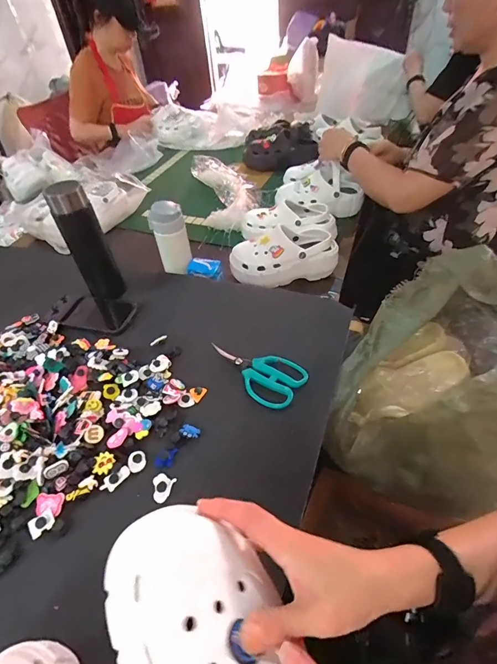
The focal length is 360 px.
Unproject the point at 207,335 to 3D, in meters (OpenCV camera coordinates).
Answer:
(-0.087, 0.006, 0.752)

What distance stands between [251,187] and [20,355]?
884mm

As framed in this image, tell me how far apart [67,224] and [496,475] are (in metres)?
0.842

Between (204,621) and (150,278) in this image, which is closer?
(204,621)

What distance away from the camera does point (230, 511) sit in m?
0.287

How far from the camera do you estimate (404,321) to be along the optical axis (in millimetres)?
729

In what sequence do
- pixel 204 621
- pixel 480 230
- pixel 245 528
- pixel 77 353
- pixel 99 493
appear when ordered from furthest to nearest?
pixel 480 230
pixel 77 353
pixel 99 493
pixel 245 528
pixel 204 621

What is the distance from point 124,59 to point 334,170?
1.265 metres

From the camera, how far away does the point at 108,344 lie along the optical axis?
1.922 ft

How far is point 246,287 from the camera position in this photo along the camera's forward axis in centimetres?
69.1

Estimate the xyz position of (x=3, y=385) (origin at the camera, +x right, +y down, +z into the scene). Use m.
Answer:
(-0.352, 0.077, 0.511)

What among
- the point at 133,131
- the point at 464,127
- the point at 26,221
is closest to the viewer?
the point at 464,127

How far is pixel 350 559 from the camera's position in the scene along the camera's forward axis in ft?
0.861

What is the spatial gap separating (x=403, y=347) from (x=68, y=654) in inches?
27.71

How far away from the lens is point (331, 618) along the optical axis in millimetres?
240

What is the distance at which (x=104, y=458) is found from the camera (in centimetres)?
44.1

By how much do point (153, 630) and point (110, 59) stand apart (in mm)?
2041

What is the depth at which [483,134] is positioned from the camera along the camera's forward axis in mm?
678

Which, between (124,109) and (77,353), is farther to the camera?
(124,109)

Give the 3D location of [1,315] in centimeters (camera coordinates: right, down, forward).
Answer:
(-55.9, -3.7, 80.6)

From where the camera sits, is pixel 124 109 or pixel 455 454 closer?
pixel 455 454

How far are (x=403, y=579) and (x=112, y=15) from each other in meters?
2.017

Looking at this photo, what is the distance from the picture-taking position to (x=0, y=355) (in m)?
0.585
